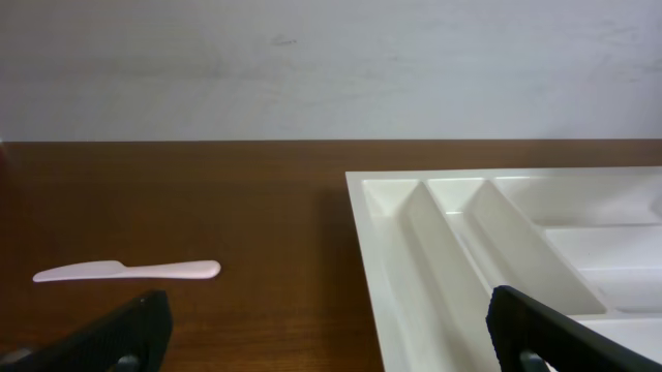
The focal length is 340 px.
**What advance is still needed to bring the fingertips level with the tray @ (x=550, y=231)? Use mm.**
approximately 208 millimetres

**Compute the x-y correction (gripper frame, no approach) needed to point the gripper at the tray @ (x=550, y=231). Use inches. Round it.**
right by 9 inches / down by 5 inches

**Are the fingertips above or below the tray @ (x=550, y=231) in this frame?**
below

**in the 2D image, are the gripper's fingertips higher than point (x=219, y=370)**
yes

